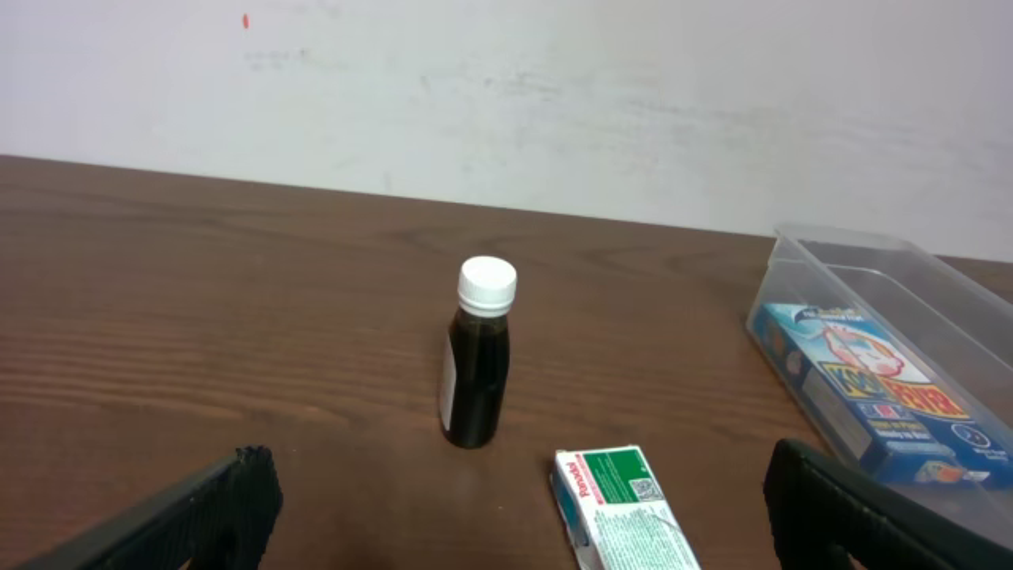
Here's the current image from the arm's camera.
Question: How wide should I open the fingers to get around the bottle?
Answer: 35 mm

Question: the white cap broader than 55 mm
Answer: No

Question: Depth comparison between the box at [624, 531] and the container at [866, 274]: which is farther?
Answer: The container

